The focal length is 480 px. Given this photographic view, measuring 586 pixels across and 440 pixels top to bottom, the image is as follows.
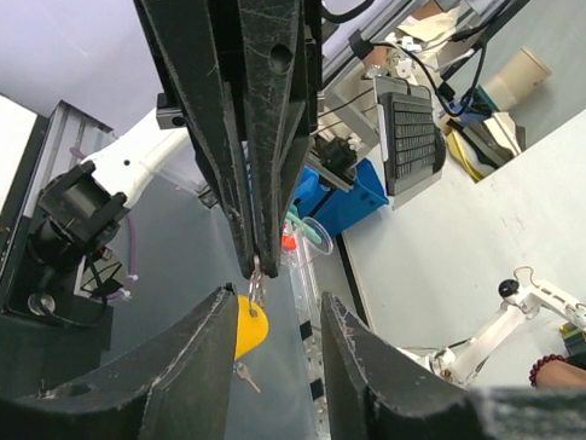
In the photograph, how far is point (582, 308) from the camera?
76.1 centimetres

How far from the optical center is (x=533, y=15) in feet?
10.162

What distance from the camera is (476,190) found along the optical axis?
2.565 m

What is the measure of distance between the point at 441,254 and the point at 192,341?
8.506 feet

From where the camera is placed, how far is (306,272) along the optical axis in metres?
1.013

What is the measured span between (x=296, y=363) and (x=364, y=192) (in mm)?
2049

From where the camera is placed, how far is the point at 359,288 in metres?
2.859

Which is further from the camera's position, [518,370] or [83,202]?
[518,370]

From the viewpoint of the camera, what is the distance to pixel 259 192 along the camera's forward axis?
17.5 centimetres

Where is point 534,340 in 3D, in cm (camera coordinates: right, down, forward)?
(106.2, 52.8, 205.1)

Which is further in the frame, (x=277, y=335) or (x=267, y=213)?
(x=277, y=335)

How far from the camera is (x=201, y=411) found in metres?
0.091

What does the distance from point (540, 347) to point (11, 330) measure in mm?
2094

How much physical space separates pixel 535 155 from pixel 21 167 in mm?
2400

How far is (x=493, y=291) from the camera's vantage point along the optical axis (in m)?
2.270

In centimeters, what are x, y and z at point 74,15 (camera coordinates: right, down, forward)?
(-31.0, -29.0, 68.2)

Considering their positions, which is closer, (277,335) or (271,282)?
(277,335)
